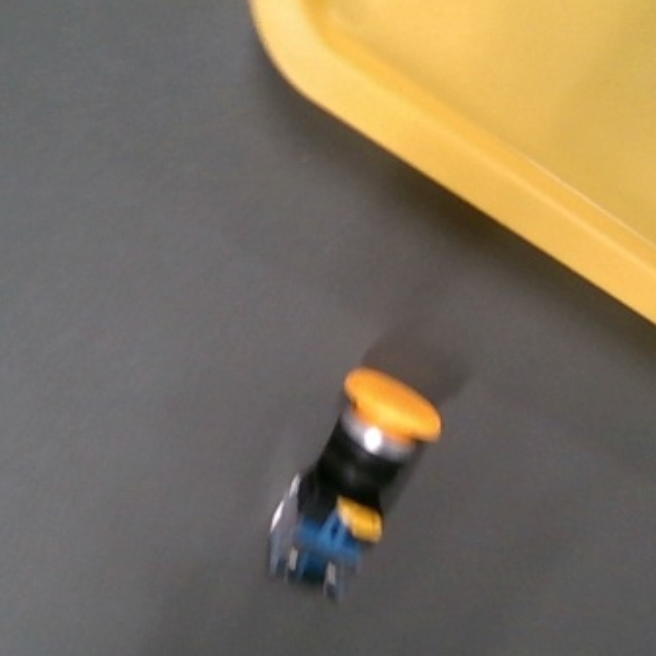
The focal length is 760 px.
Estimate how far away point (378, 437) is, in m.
0.26
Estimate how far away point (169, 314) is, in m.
0.27
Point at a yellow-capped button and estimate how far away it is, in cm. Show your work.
Position in the image: (390, 406)
Endpoints: (344, 382), (439, 430)
Span in the image = sqrt((439 - 344)^2 + (430 - 382)^2) = 106 px
True span: about 3.8 cm
Distance from the camera = focal length * true span / span in the image = 760 * 3.8 / 106 = 27.2 cm
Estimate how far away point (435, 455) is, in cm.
30.1
